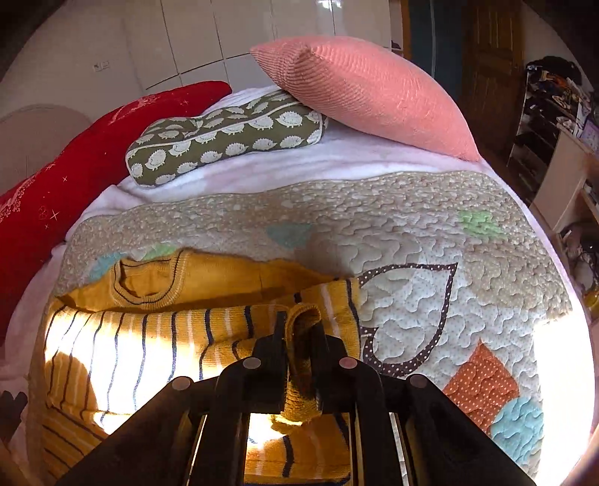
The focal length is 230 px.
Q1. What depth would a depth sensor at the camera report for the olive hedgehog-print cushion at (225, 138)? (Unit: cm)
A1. 36.2cm

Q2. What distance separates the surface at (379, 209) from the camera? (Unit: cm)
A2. 26.7cm

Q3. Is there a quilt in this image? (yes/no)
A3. yes

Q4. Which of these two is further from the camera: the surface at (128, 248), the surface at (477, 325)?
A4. the surface at (128, 248)

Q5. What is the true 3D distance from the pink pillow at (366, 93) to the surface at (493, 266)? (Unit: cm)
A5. 24.7cm

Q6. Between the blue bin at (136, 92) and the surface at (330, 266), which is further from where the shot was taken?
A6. I don't see a blue bin.

